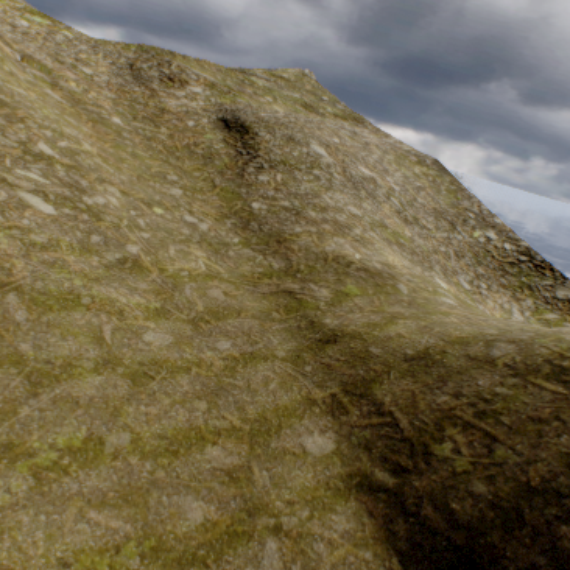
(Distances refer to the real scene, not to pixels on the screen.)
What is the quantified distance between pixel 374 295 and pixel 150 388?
12090 millimetres

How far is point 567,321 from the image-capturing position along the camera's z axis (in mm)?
38150

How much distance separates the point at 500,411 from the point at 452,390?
166 cm

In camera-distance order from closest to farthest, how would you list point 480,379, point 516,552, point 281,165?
point 516,552, point 480,379, point 281,165

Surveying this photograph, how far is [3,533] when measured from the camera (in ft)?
36.7

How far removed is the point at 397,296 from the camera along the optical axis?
80.2 ft

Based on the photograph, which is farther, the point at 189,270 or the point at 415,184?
the point at 415,184

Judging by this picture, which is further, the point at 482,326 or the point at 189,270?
the point at 189,270

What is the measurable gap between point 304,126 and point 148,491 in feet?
115

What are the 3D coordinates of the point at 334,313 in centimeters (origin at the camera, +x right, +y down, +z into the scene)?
(221, 128, 2266)

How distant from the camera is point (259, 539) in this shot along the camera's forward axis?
522 inches

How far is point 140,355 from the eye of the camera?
17320 millimetres

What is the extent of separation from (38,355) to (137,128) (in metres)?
23.5

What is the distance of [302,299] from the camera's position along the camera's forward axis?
23437 mm

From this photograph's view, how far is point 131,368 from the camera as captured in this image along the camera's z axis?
16635 millimetres

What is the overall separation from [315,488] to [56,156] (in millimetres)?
19586

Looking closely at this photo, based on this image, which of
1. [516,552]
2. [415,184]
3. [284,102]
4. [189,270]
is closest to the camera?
[516,552]

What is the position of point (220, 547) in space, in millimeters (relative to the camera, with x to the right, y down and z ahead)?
(-1671, 6730, 12911)

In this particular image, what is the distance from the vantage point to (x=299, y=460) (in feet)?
50.6

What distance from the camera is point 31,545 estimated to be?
36.9 feet

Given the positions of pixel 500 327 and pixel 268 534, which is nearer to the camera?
pixel 268 534

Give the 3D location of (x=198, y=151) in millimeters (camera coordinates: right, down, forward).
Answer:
(-6164, -9508, 35109)

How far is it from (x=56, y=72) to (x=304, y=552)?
3501 cm
